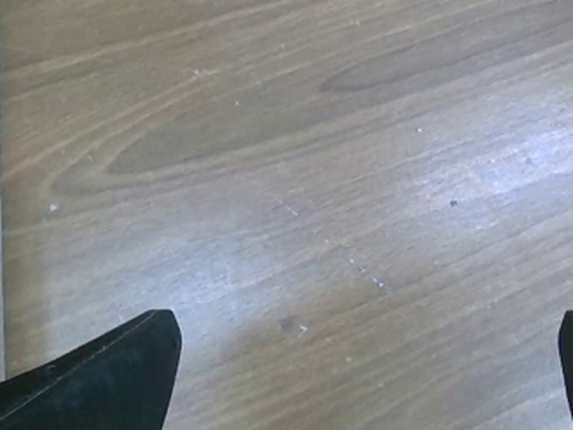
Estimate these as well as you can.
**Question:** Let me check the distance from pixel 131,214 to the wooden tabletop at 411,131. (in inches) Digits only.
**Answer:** 5

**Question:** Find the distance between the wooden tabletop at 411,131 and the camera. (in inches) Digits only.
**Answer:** 12

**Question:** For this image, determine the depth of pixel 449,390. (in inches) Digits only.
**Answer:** 11

